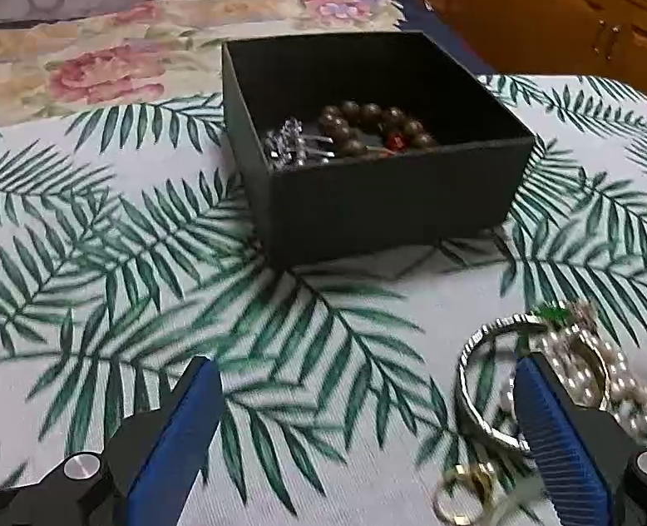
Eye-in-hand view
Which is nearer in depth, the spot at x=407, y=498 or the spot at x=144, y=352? The spot at x=407, y=498
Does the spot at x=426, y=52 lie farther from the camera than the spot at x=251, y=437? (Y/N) Y
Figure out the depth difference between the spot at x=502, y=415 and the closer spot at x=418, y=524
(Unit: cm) About 3.0 centimetres
